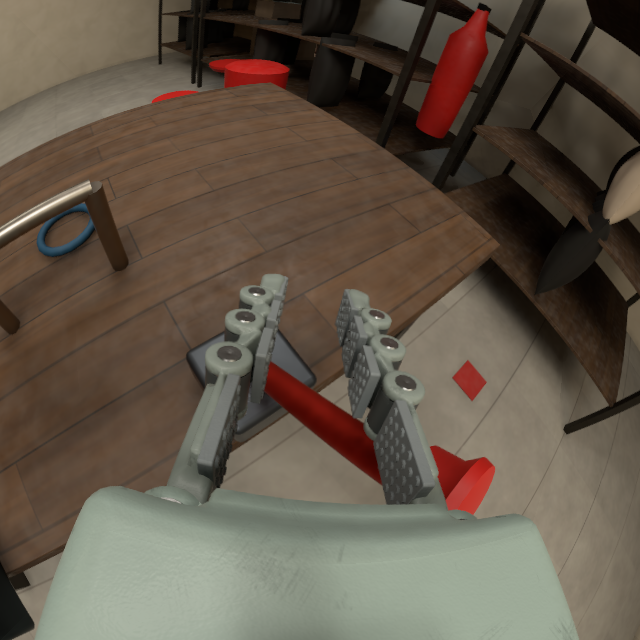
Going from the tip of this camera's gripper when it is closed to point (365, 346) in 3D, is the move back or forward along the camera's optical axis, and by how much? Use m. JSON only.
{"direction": "back", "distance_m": 0.034}

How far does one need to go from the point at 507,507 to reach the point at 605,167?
268.9 centimetres

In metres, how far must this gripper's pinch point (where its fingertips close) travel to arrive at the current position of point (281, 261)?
0.313

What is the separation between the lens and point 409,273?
48.8 cm

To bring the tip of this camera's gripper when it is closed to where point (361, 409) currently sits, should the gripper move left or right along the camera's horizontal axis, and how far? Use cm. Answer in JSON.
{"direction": "right", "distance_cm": 1.9}

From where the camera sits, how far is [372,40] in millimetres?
1930

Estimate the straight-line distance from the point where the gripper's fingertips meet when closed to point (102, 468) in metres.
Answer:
0.302

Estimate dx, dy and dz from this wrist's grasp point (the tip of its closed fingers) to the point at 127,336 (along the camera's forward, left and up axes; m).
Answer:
(0.188, 0.237, -0.022)

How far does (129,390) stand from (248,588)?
0.353 meters

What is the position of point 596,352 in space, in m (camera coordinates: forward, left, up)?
(1.160, -1.435, -0.169)

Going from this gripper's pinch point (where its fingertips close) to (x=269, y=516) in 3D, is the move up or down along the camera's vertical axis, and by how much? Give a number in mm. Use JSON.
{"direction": "down", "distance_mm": 31}

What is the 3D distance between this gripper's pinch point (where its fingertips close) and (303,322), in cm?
25.2

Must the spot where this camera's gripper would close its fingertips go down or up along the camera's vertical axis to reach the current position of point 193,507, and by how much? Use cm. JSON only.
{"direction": "down", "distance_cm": 2.9}

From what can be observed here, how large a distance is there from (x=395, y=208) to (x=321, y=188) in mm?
151

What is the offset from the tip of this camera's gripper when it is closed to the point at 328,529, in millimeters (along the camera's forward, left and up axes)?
(-110, -5, -32)

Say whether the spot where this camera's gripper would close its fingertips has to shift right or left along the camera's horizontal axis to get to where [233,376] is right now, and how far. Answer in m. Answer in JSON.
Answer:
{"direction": "left", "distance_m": 0.021}

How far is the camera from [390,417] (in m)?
0.092

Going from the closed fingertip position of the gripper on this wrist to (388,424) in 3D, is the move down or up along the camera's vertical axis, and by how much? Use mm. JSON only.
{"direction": "down", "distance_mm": 33}

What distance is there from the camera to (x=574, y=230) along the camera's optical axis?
3.140ft

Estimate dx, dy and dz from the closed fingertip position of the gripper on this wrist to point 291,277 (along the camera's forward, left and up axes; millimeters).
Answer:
(285, 37, 59)
